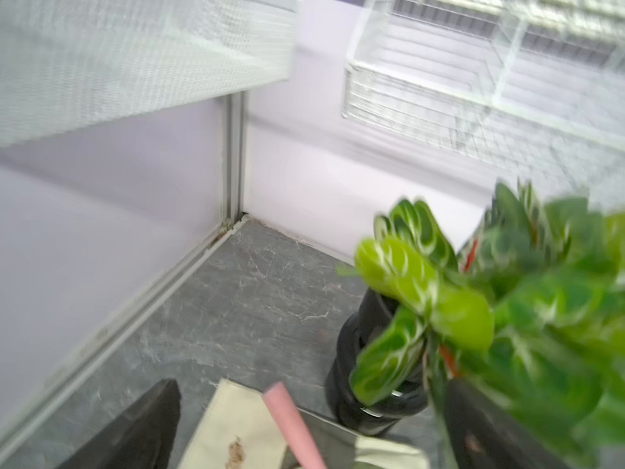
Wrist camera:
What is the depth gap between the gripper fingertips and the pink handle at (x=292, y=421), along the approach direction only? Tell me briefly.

Roughly 109 mm.

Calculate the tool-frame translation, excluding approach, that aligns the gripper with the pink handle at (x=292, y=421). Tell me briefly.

That's 13 mm to the left and 194 mm down.

